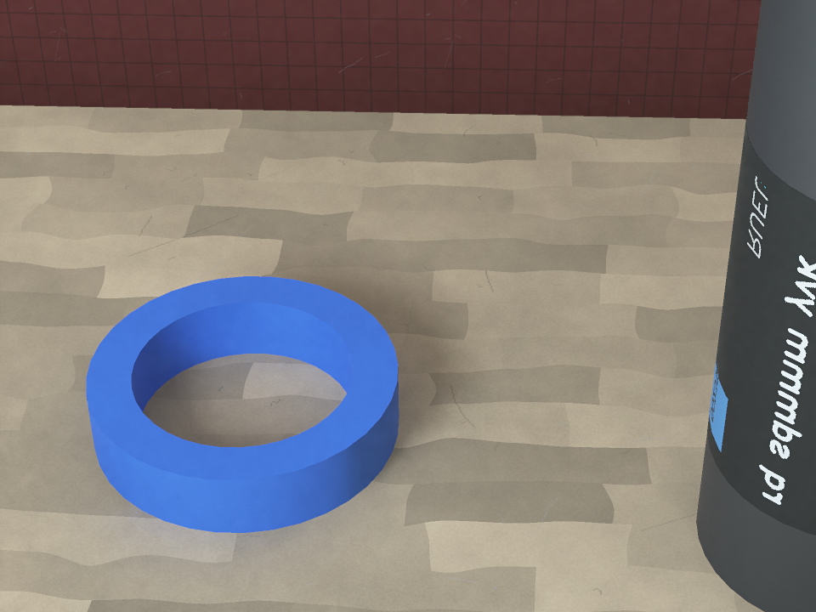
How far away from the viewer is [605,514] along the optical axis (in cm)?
60.4

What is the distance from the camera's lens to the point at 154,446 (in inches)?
23.47

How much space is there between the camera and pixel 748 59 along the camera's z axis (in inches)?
42.30

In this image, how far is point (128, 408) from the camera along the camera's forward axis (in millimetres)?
611

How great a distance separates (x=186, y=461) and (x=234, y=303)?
0.272 ft

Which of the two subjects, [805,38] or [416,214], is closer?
[805,38]

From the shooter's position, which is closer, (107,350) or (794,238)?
(794,238)

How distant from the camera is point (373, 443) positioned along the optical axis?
60.8cm

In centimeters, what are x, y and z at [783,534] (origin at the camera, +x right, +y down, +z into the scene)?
(11.2, 6.8, 54.7)

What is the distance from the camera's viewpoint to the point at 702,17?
1059mm

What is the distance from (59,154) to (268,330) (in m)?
0.164

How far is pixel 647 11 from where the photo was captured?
3.471ft

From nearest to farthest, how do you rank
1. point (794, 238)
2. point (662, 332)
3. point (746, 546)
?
point (794, 238) < point (746, 546) < point (662, 332)

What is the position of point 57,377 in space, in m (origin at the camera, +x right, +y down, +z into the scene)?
(-0.127, 0.026, 0.660)

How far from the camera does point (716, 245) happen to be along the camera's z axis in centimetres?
71.9

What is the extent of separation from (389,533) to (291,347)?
0.316 feet

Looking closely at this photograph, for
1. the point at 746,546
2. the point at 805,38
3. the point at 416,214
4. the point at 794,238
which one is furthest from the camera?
the point at 416,214

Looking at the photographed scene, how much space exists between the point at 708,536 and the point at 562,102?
1.815 ft

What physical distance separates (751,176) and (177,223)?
0.300 meters

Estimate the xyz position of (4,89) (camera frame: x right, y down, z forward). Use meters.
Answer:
(-0.246, -0.132, 1.114)

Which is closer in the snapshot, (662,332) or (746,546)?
(746,546)

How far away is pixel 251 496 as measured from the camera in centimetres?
58.9

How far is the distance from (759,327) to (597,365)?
0.152 m
